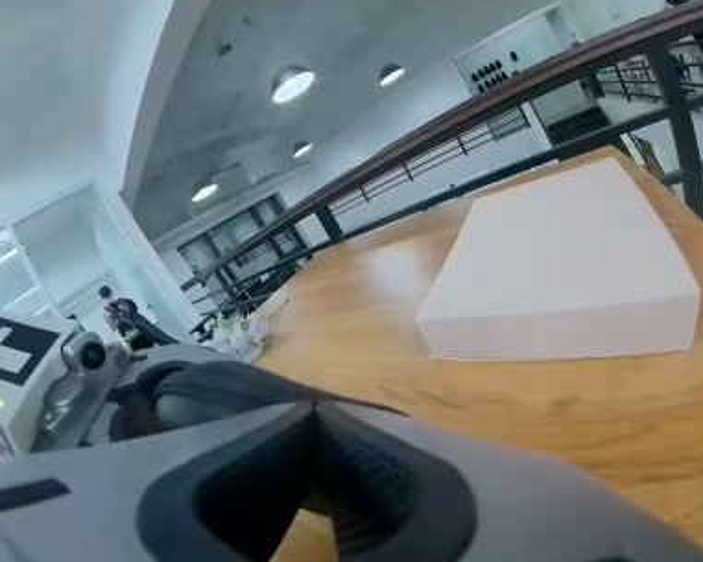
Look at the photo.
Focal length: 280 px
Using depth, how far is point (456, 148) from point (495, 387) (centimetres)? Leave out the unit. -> 565.1
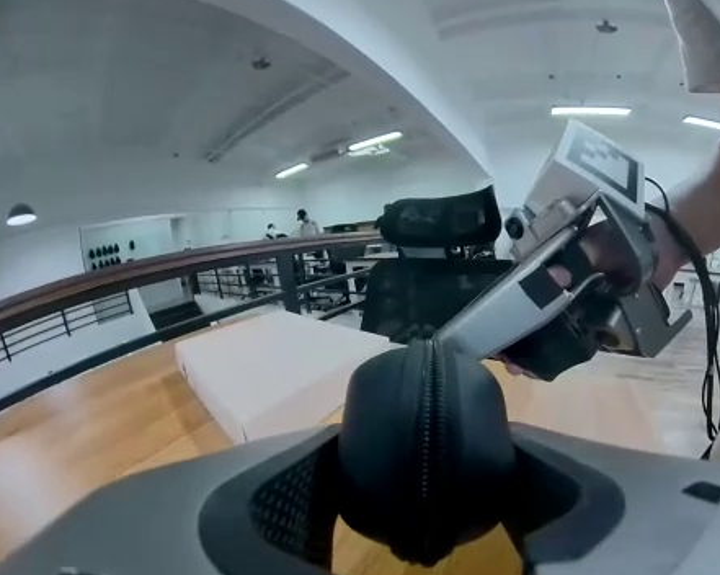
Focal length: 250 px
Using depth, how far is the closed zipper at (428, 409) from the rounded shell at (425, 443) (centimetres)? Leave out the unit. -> 1.3
